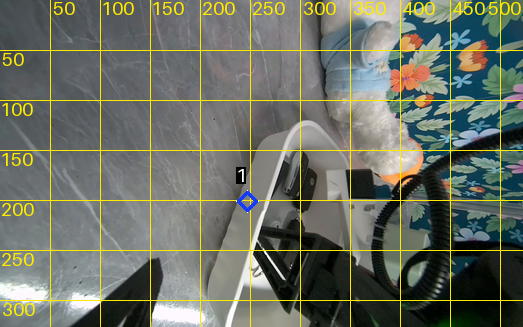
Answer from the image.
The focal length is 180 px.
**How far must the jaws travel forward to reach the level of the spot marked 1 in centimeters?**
approximately 10.4 centimetres

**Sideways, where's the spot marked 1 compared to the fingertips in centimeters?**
left 0.7 centimetres

